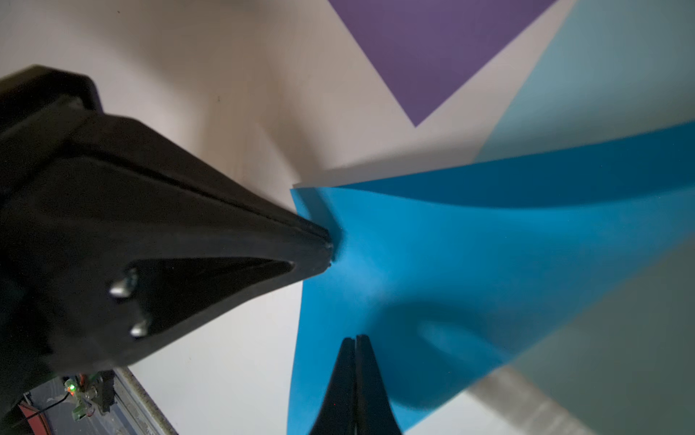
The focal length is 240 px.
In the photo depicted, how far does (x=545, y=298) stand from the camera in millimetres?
75

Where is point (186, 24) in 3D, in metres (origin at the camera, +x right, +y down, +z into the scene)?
(-0.085, -0.092, 0.126)

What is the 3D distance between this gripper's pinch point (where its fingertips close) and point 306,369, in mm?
50

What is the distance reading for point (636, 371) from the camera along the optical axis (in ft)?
0.225

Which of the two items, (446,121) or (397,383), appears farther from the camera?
(397,383)

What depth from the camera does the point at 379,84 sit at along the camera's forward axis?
0.084m

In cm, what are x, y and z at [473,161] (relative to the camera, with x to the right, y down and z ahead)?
(3.8, -1.5, 7.5)

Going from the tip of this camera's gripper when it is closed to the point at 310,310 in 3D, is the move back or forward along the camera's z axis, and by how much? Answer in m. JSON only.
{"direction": "forward", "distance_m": 0.027}

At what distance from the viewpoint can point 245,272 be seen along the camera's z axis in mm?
96

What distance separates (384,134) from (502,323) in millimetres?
72

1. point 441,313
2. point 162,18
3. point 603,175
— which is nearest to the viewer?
point 603,175

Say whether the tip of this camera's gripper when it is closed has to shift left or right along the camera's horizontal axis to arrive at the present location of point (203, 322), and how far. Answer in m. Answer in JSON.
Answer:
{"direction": "left", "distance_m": 0.056}

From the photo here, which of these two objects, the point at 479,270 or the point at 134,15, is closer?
the point at 479,270

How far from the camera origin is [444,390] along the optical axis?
0.312 ft

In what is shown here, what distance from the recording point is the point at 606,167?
6.2cm

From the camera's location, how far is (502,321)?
82 mm

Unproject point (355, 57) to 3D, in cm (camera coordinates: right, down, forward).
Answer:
(0.2, -5.2, 8.7)

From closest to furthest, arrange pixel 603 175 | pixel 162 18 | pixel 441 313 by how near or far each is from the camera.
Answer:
pixel 603 175 < pixel 441 313 < pixel 162 18

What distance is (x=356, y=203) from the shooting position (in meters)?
0.097

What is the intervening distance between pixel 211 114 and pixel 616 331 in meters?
0.178

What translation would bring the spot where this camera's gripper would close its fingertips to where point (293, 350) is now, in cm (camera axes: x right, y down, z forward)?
(-3.2, 1.9, 3.9)

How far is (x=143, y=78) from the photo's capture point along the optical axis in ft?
0.496

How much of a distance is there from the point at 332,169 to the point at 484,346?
83 mm

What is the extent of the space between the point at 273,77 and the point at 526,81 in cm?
9.3

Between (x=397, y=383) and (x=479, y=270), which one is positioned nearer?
(x=479, y=270)

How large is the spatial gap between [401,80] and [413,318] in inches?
3.19

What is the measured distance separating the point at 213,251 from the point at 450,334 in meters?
0.085
